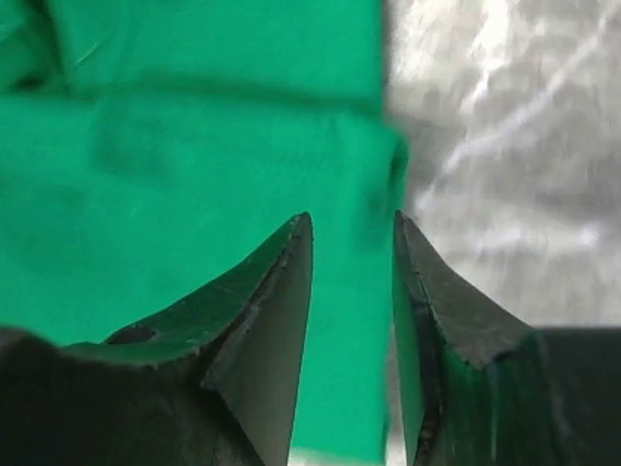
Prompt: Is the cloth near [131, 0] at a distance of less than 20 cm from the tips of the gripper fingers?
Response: Yes.

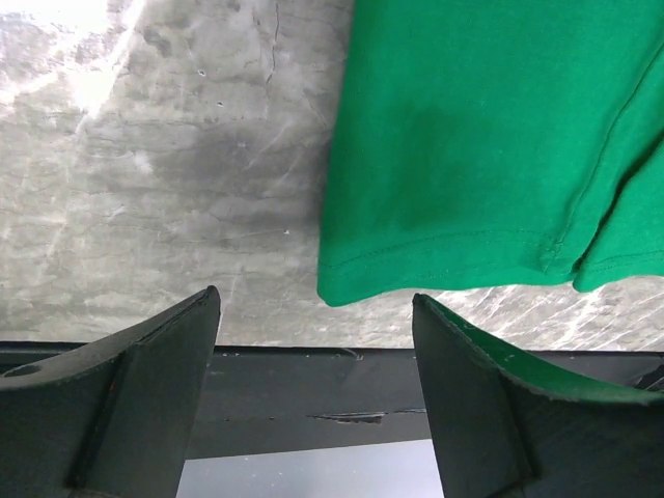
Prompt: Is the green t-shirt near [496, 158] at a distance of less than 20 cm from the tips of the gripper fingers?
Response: Yes.

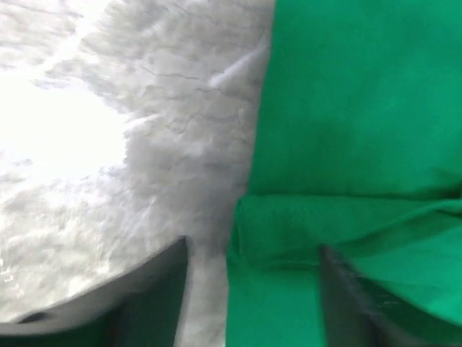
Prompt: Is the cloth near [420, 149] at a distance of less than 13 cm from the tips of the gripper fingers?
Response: Yes.

